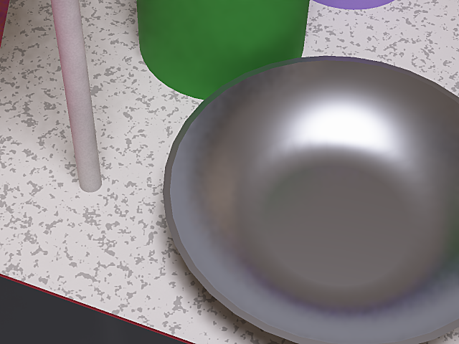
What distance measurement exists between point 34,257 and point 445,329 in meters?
0.18

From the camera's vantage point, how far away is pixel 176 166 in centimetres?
43.0

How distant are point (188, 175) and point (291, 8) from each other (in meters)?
0.09

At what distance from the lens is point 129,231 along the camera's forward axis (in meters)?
0.44

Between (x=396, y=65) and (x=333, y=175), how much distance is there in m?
0.08

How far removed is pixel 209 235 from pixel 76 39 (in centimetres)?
10.4

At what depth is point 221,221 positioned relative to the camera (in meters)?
0.44

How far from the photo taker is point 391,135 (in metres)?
0.47

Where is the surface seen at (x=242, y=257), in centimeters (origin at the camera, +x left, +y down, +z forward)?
(-0.6, 3.7, 43.0)

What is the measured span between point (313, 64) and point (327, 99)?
0.061 feet

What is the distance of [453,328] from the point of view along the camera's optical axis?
38.5 centimetres

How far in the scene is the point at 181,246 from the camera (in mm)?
403

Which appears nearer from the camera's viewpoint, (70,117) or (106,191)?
(70,117)

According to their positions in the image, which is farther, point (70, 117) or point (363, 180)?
point (363, 180)

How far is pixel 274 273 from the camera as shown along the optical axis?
16.87 inches

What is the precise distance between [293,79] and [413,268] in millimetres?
105

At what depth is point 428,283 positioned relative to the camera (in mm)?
424

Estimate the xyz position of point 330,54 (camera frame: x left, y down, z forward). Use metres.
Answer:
(-0.052, -0.060, 0.512)

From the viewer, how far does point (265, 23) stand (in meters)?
0.45

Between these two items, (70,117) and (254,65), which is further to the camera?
(254,65)

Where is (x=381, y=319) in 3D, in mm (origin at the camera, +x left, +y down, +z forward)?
(-62, 61, 410)
